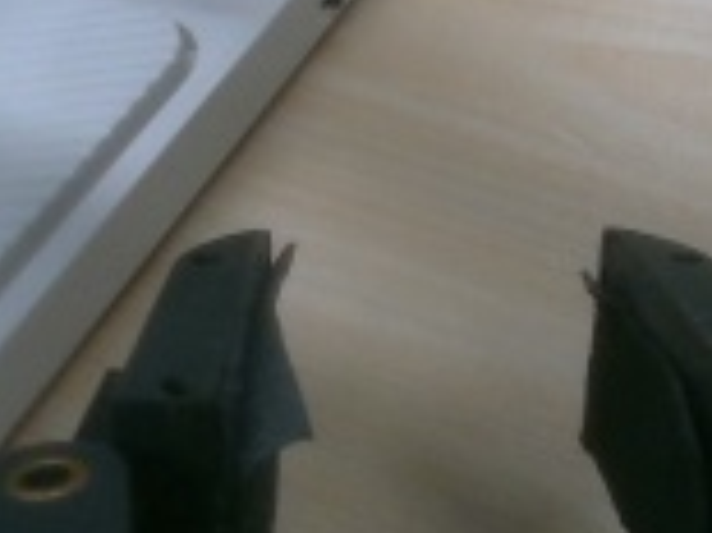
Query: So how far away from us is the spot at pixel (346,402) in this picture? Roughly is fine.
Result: 14 centimeters
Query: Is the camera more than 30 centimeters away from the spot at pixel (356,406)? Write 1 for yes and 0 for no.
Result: 0
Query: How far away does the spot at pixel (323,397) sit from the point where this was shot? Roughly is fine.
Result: 15 centimeters
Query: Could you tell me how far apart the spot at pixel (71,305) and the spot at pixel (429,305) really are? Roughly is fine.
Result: 5 centimeters
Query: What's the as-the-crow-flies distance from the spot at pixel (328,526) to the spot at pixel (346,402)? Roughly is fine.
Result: 2 centimeters
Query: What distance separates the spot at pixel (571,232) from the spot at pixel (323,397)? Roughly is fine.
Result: 5 centimeters
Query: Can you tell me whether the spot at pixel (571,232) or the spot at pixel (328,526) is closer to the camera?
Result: The spot at pixel (328,526)
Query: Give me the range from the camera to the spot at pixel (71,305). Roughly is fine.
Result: 14 centimeters
